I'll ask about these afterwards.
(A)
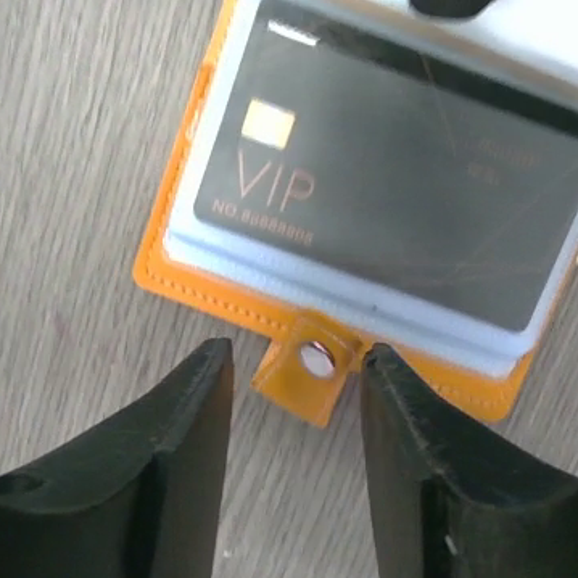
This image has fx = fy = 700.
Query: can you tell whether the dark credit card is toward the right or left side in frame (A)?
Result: right
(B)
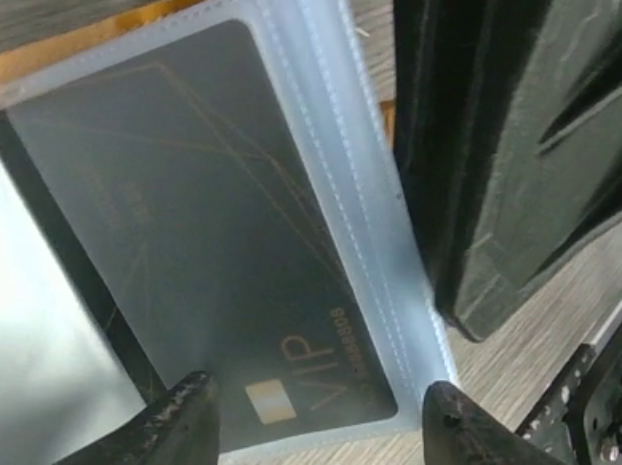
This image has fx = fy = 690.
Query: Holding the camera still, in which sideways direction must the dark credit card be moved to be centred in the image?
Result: right
